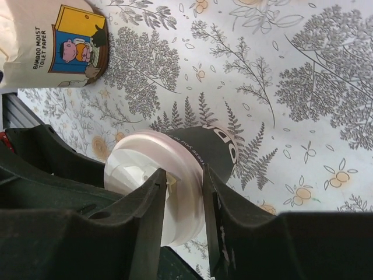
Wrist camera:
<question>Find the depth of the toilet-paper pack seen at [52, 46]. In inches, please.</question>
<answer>9.3 in.</answer>
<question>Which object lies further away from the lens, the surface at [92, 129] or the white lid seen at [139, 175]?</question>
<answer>The surface at [92, 129].</answer>
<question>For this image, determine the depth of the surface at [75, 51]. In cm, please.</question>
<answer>26.0 cm.</answer>
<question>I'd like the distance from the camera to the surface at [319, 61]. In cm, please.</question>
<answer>18.4 cm.</answer>
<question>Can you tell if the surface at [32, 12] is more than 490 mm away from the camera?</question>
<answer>No.</answer>
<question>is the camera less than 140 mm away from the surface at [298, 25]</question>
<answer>No.</answer>
